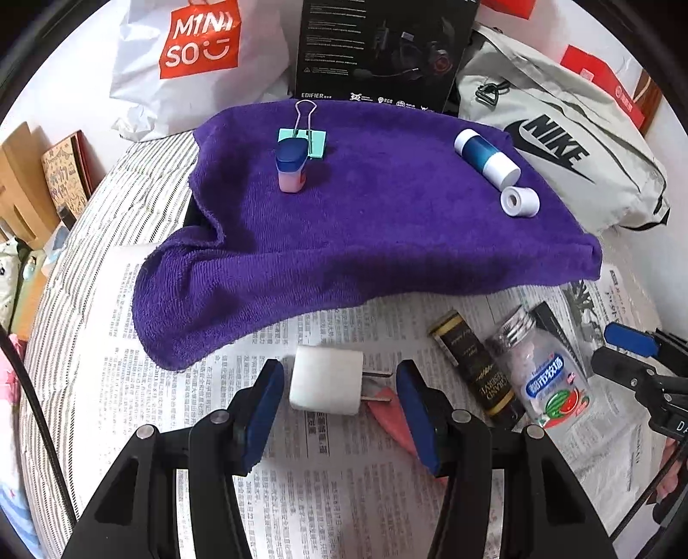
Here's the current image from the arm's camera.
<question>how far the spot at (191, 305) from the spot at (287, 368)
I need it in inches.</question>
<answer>I get 2.2 inches.</answer>
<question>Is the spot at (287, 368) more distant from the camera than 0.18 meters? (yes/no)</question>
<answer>No.</answer>
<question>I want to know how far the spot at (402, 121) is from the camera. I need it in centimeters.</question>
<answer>About 23.7 centimeters from the camera.</answer>
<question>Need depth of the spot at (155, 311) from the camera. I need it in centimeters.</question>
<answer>The spot at (155, 311) sits about 9.7 centimeters away.</answer>
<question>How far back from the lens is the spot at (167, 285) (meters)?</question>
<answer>0.097 meters.</answer>
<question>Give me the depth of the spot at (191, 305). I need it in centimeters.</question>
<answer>Its depth is about 10.2 centimeters.</answer>
